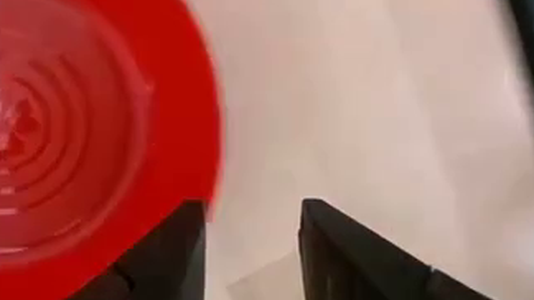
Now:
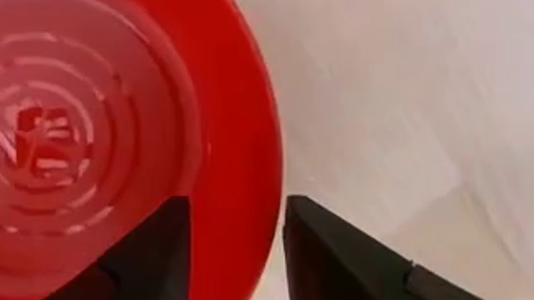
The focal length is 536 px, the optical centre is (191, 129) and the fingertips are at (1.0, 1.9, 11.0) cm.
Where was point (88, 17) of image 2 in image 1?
[53, 19]
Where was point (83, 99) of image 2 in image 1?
[40, 92]
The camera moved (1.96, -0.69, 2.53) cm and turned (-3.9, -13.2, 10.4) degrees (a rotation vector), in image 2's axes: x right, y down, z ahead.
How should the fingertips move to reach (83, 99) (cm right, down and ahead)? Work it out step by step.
Same point in image 1: (40, 92)
Lens distortion: small
Corrected for the turn = (40, 92) rotated by (3.9, 13.2, -10.4) degrees = (159, 73)
Parallax in x = 159 - 83 = 76 px
Pixels from centre = 159 - 191 = -32 px
Depth = (focal length * move right - pixels from centre * move ahead) / parallax = (536 * 1.96 - (-32) * 2.53) / 76 = (1050.56 - (-80.96)) / 76 = 1131.52 / 76 = 14.9 cm
Right of the camera = (x - centre x) * depth / focal length = (83 - 191) * 14.9 / 536 = -3.0 cm
Down from the camera = (y - centre y) * depth / focal length = (99 - 129) * 14.9 / 536 = -0.8 cm
From the fingertips = (right, down, depth) - fingertips = (-3.0, -0.8, 14.9) - (1.0, 1.9, 11.0) = (-4.0, -2.7, 3.9) cm
Between the fingers? no
